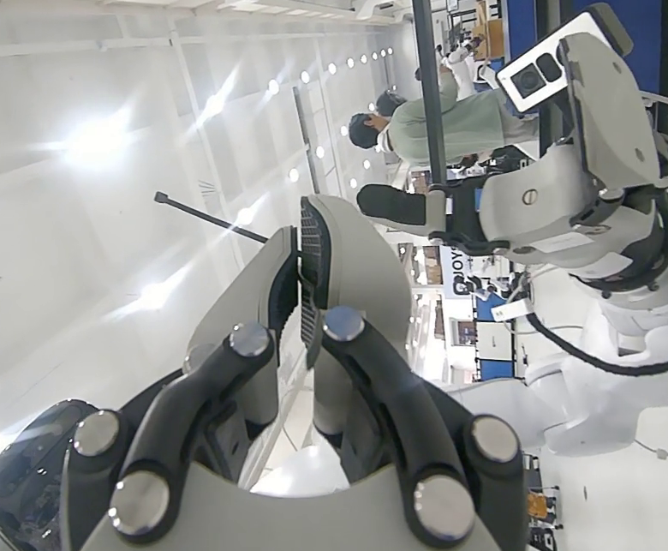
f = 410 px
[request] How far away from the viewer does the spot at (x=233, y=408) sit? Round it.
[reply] Around 0.08 metres.
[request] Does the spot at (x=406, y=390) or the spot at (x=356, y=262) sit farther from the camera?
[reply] The spot at (x=356, y=262).
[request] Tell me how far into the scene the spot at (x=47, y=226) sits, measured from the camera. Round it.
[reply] Around 3.47 metres.
